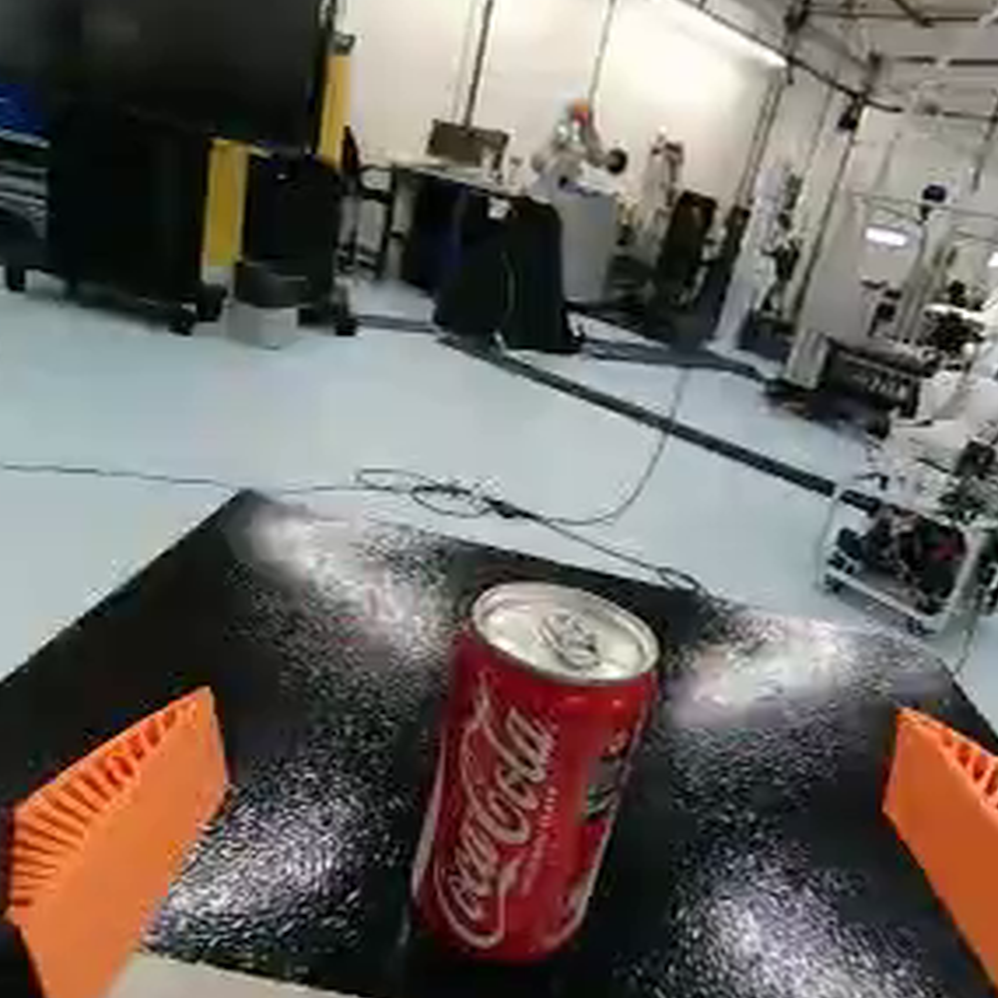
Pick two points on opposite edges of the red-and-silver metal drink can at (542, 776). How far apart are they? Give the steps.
Physical size ≈ 6.0 cm
Edges: (439, 753), (620, 794)
Apparent size = √((620 − 439)² + (794 − 753)²) = 186 px
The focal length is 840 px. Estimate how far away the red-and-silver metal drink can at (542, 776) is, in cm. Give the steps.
Distance from the camera = focal length × physical size ÷ apparent size = 840 × 6.0 ÷ 186 = 27.1 cm
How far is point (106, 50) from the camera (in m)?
3.437
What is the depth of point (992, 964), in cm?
14.0
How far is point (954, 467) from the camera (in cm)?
267.2
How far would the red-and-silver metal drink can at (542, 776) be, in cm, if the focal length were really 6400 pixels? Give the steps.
Distance from the camera = focal length × physical size ÷ apparent size = 6400 × 6.0 ÷ 186 = 206.5 cm
